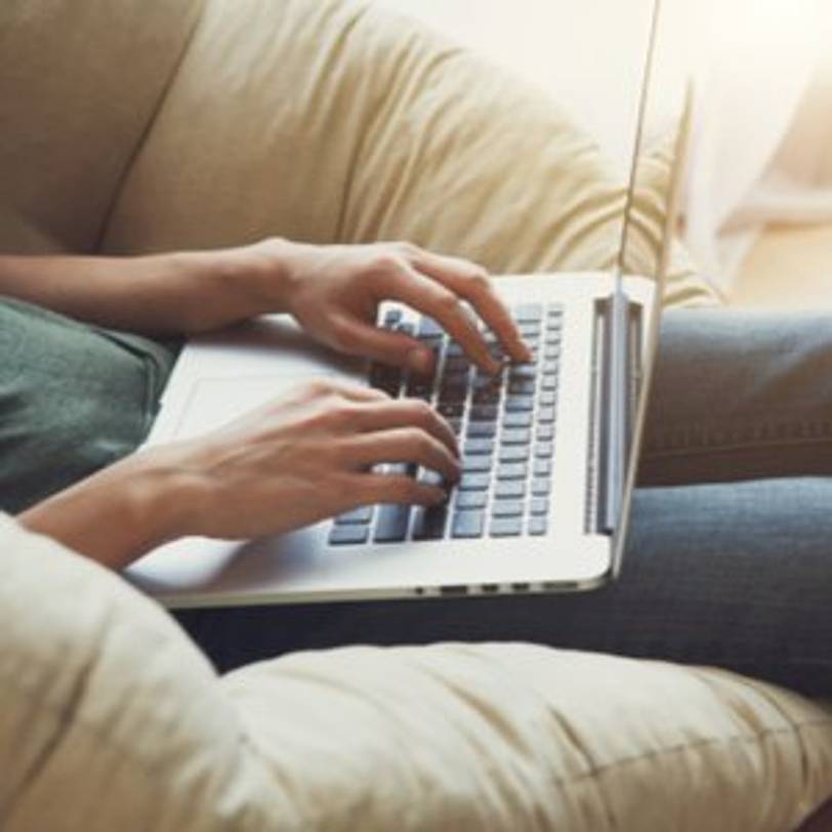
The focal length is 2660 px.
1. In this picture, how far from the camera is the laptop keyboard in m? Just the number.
1.42
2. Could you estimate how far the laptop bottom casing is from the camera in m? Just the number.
1.33
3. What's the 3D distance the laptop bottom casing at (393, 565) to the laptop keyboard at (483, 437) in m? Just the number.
0.12
